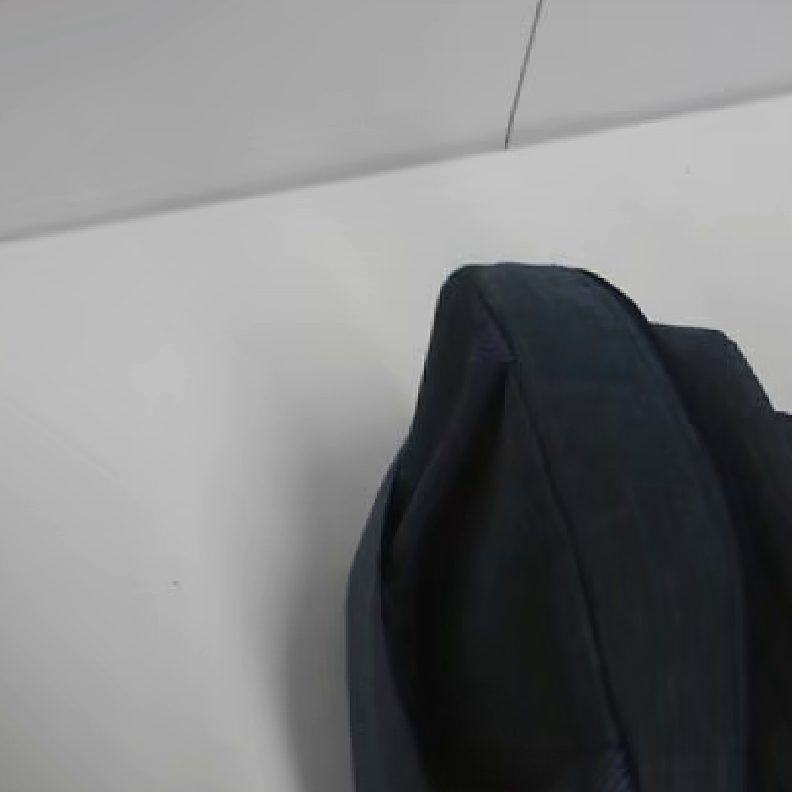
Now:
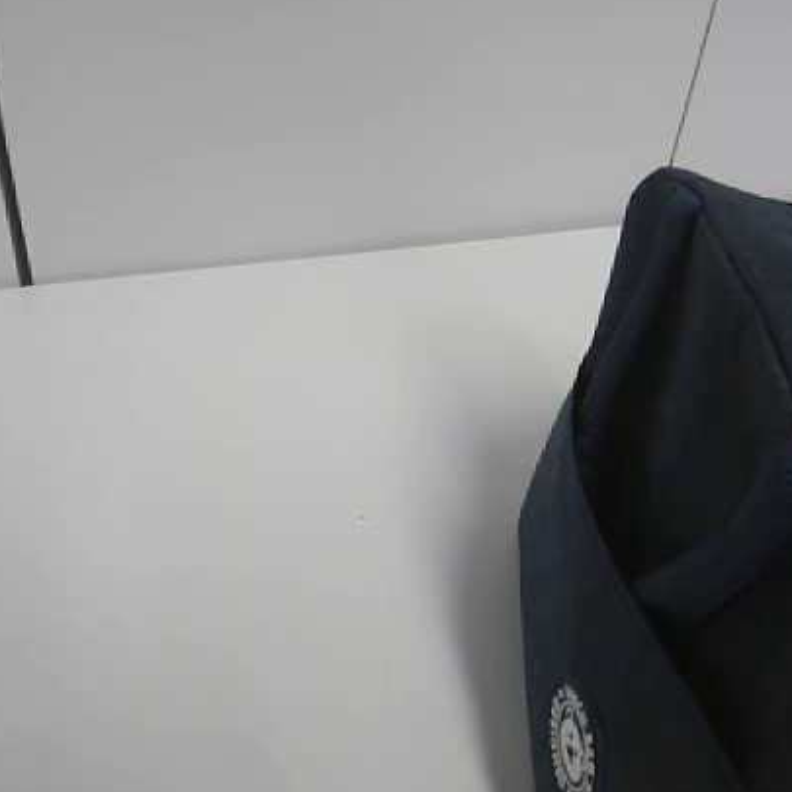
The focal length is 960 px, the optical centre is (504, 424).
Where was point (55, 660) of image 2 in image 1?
out of view
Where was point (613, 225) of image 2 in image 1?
[456, 162]
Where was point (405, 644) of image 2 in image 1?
[230, 733]
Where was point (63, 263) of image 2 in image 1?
out of view
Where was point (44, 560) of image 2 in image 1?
out of view
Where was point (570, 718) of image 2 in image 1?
out of view
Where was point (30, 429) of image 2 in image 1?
out of view
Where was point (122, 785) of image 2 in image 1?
out of view
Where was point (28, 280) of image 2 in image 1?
out of view
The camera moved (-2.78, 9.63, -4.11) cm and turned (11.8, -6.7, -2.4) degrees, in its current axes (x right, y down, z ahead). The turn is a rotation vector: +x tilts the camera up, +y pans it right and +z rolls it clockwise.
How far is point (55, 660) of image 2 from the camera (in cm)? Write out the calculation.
In image 1: out of view, so can't triangulate
Depth ≈ 35.1 cm
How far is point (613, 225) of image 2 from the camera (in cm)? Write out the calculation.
In image 1: (456, 162)
Lens distortion: small
Without the rotation = (456, 162) rotated by (-11.8, 6.7, 2.4) degrees = (575, 366)
Disparity in y = 366 - 225 = 141 px
Pixels from centre = 366 - 424 = -58 px
Depth = (focal length * move down - pixels from centre * move ahead) / disparity = (960 * 9.63 - (-58) * (-4.11)) / 141 = (9244.8 - 238.38) / 141 = 9006.42 / 141 = 63.9 cm
